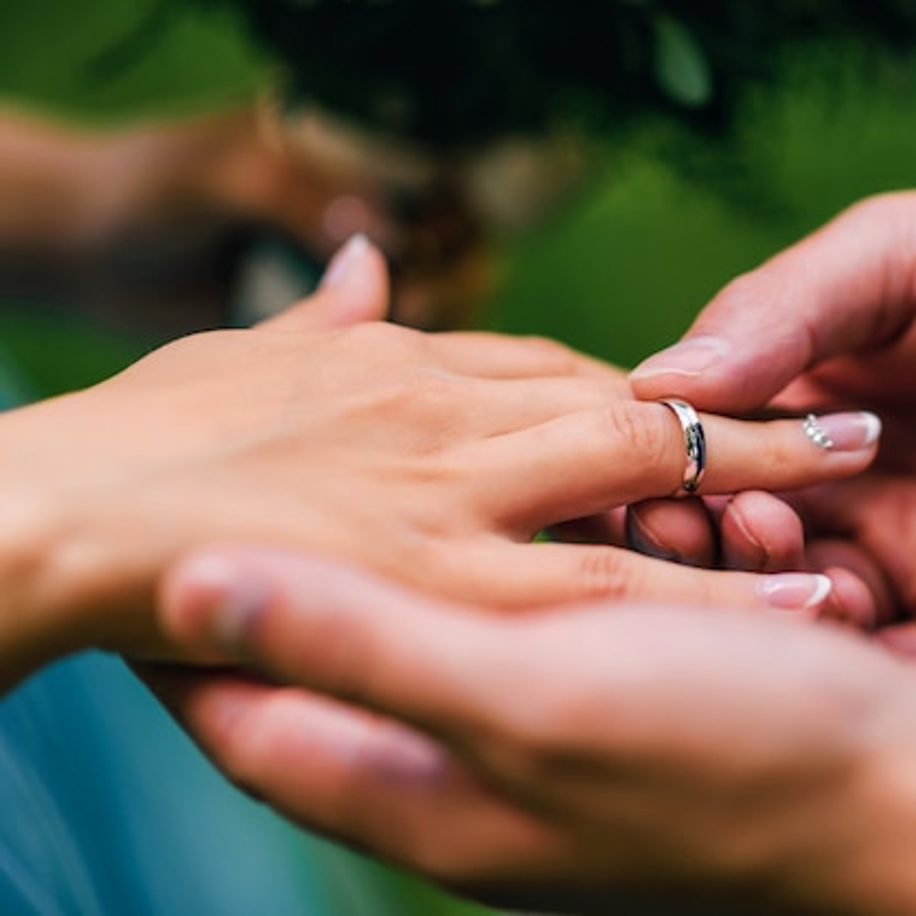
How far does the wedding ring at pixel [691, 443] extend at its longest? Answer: 0.018 m
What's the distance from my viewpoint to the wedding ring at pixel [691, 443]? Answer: 0.420 m
